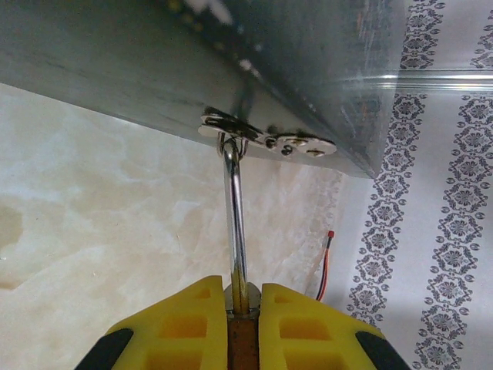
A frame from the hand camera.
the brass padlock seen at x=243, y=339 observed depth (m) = 0.07
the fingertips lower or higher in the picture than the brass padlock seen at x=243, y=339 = higher
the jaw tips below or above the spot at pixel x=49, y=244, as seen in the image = below
